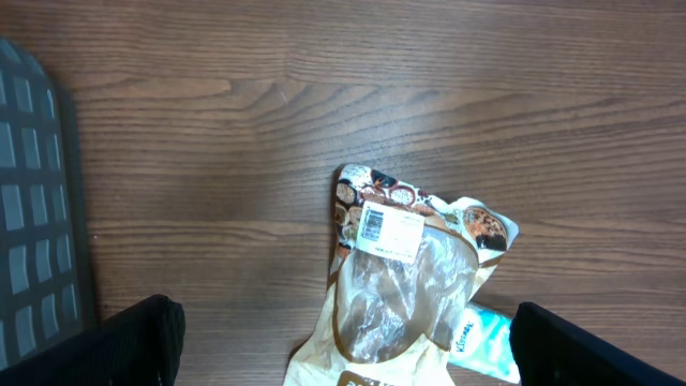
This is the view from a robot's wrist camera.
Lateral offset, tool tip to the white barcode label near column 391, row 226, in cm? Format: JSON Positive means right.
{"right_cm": 3.6}
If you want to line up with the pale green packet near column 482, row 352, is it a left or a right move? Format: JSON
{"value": "right"}
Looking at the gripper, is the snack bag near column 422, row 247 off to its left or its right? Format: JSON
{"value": "right"}
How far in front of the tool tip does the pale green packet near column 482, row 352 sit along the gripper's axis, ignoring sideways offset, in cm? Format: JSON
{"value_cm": 14.2}
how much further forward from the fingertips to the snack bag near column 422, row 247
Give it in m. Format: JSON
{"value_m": 0.155}
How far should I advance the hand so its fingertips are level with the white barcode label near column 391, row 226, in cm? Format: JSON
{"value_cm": 16.2}
